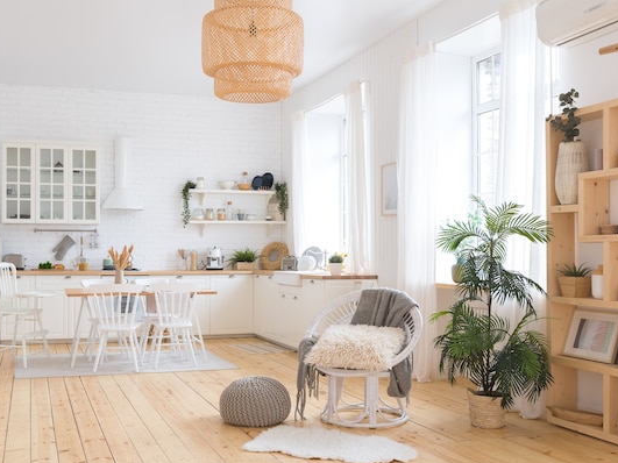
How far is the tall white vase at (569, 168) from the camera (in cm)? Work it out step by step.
Opposite edges: (575, 140), (569, 204)
Actual span ≈ 39.3 cm
Span in the image = √((575 - 569)² + (204 - 140)²) = 64 px
Focal length ≈ 730 px
Distance = focal length · actual span / span in the image = 730 · 39.3 / 64 = 448.3 cm
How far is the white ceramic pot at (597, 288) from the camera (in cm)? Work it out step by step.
Opposite edges: (597, 274), (597, 299)
Actual span ≈ 14.4 cm
Span in the image = 299 - 274 = 25 px
Distance = focal length · actual span / span in the image = 730 · 14.4 / 25 = 420.5 cm
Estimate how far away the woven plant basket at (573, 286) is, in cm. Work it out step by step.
Opposite edges: (557, 286), (590, 286)
Actual span ≈ 20.1 cm
Span in the image = 590 - 557 = 33 px
Distance = focal length · actual span / span in the image = 730 · 20.1 / 33 = 444.6 cm
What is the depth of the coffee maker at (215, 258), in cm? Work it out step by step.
Opposite edges: (214, 246), (214, 270)
Actual span ≈ 30.5 cm
Span in the image = 270 - 246 = 24 px
Distance = focal length · actual span / span in the image = 730 · 30.5 / 24 = 927.7 cm
